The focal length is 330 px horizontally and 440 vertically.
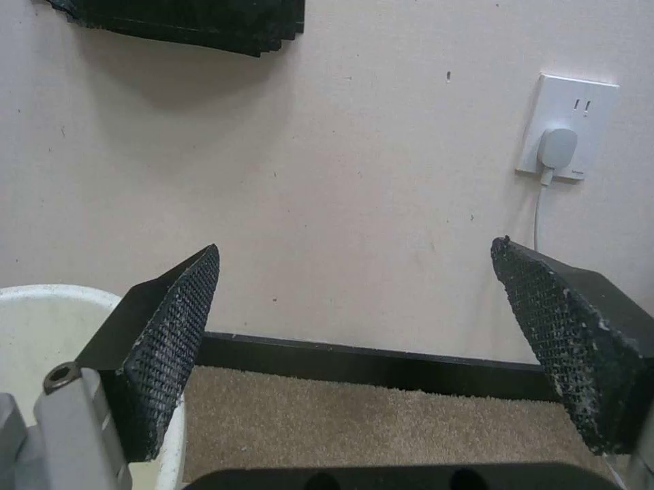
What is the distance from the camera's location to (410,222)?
46.1 cm

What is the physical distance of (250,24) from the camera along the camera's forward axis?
33.5cm

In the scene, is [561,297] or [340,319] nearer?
[561,297]

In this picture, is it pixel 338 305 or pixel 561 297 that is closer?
pixel 561 297

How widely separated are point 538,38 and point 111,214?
0.577m

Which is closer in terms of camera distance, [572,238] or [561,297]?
[561,297]

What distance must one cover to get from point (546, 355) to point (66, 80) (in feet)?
1.726

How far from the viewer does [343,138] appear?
1.383ft

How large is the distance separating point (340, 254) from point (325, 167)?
102 mm

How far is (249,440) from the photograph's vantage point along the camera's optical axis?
470mm

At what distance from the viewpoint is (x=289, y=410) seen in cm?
50.9

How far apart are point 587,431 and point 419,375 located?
1.633 feet

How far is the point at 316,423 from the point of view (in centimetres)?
49.9

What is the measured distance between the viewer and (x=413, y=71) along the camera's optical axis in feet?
1.277

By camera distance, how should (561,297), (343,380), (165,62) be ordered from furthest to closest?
1. (343,380)
2. (165,62)
3. (561,297)

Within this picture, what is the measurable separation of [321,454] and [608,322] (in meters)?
0.453

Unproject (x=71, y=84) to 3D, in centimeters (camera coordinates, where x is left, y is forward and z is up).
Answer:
(31.7, 40.7, 15.0)

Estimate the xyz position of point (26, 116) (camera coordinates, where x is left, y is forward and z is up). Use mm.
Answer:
(388, 424, 125)

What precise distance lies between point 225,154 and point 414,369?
0.386 metres

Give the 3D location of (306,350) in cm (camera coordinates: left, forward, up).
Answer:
(3.4, 53.7, -12.8)

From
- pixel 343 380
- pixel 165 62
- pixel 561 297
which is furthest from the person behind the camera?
pixel 343 380

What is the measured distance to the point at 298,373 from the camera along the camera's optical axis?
0.552 meters

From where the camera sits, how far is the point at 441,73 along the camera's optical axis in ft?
1.275
